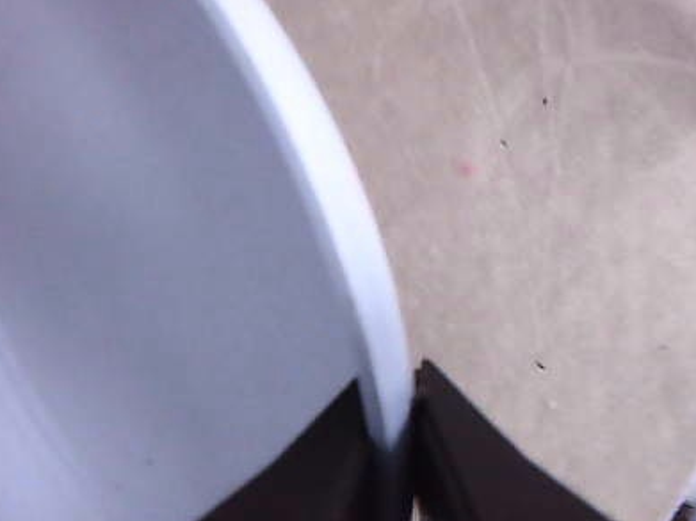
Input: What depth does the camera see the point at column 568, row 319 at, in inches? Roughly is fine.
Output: Roughly 21 in
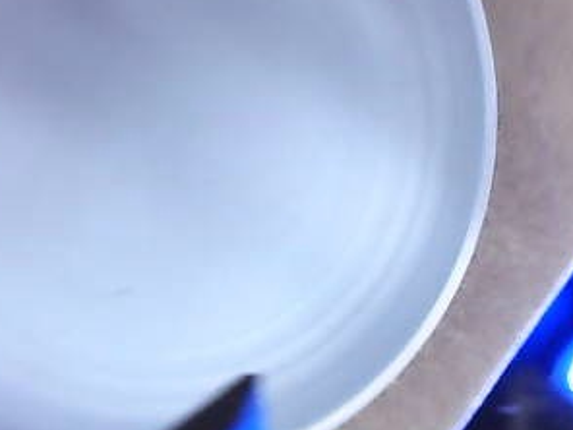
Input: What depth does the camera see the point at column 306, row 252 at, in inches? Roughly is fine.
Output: Roughly 10 in
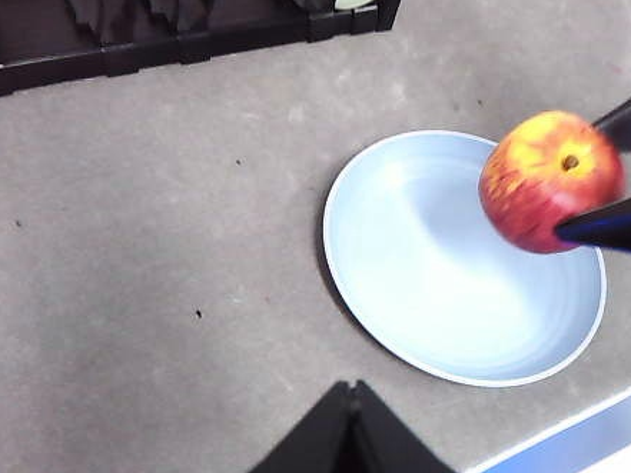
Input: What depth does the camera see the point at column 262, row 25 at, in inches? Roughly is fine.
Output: Roughly 20 in
